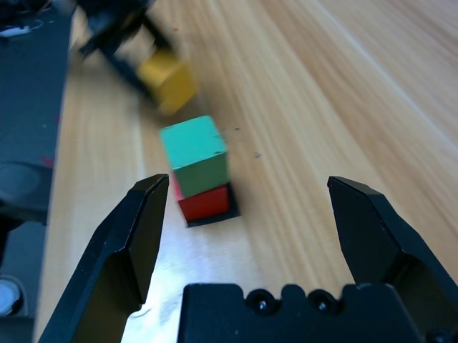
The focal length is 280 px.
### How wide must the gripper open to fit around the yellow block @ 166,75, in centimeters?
4.6 cm or so.

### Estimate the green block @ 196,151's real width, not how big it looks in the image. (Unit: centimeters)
About 4.0 cm.

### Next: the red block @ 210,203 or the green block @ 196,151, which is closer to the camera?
The green block, it seems.

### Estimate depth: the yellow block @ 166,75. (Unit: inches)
That's 11.0 in.

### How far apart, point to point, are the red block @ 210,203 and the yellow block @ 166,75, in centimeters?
I'd say 13.7 cm.

